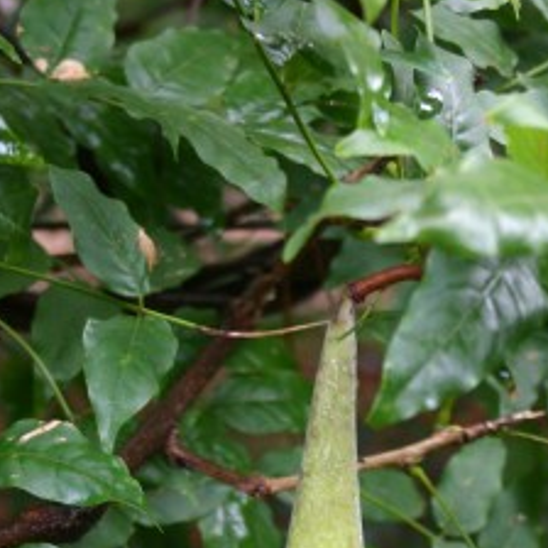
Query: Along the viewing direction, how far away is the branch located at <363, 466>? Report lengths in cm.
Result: 47.6 cm
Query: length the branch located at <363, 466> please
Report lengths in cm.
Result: 7.9 cm
